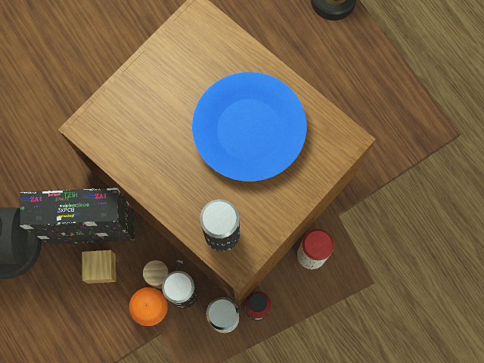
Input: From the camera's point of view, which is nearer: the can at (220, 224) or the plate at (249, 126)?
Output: the can
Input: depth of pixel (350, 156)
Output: 1.19 m
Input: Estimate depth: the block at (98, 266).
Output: 1.35 m
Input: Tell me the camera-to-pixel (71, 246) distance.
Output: 1.41 m
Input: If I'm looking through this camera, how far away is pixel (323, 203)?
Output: 1.26 m
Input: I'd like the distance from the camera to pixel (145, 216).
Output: 1.42 m
